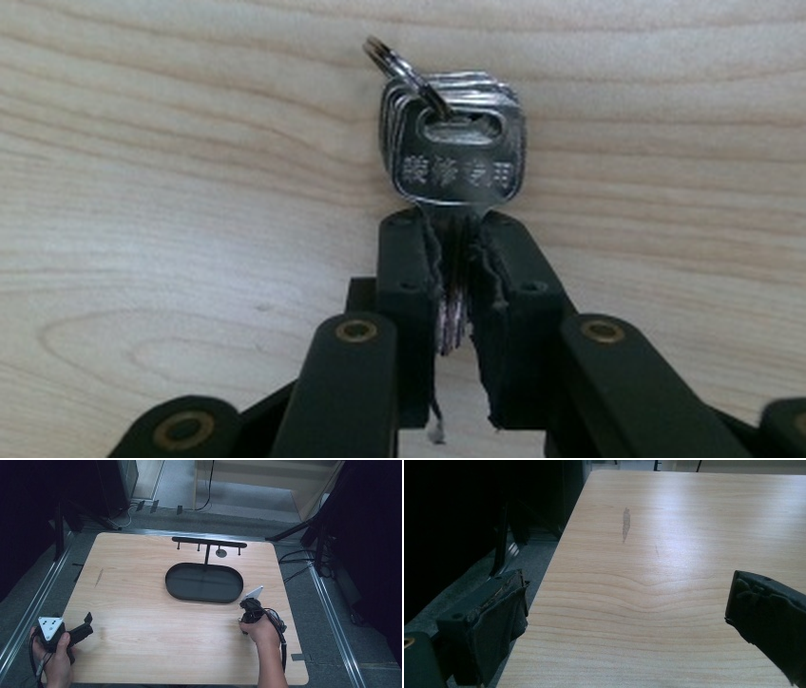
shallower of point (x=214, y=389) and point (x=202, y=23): Point (x=202, y=23)
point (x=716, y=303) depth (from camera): 11cm
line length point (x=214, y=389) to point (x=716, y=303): 12cm
